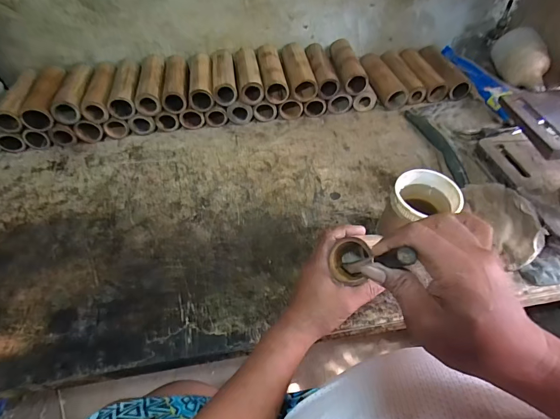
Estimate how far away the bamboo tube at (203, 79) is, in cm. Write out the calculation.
Edges: (197, 54), (202, 112)
True size ≈ 13.6 cm
Apparent size = √((202 - 197)² + (112 - 54)²) = 58 px
Focal length ≈ 350 px
Distance from the camera = focal length × true size / apparent size = 350 × 13.6 / 58 = 82.1 cm
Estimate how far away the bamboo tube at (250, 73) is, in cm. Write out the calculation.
Edges: (245, 48), (253, 106)
True size ≈ 13.7 cm
Apparent size = √((253 - 245)² + (106 - 48)²) = 59 px
Distance from the camera = focal length × true size / apparent size = 350 × 13.7 / 59 = 81.3 cm
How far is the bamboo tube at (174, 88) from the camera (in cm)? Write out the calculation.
Edges: (174, 55), (174, 114)
True size ≈ 13.4 cm
Apparent size = 114 - 55 = 59 px
Distance from the camera = focal length × true size / apparent size = 350 × 13.4 / 59 = 79.5 cm
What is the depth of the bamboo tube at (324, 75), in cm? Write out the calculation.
Edges: (315, 43), (332, 97)
True size ≈ 13.6 cm
Apparent size = √((332 - 315)² + (97 - 43)²) = 57 px
Distance from the camera = focal length × true size / apparent size = 350 × 13.6 / 57 = 83.5 cm
